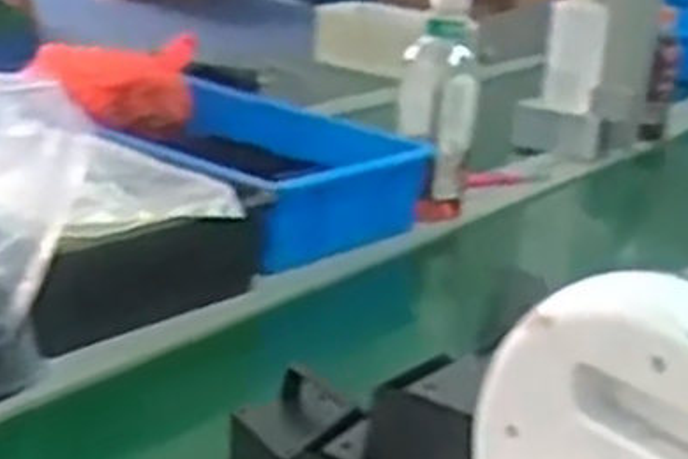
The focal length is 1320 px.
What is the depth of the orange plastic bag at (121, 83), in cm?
141.2
